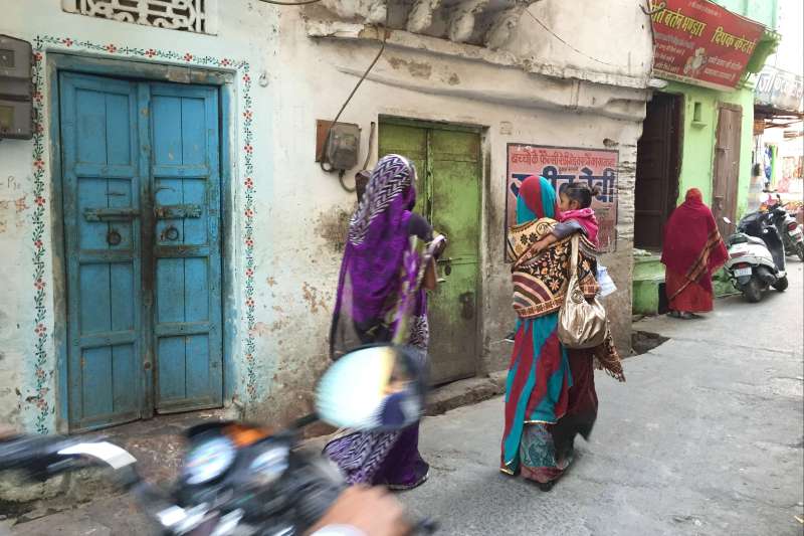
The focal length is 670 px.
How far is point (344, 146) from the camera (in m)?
4.375
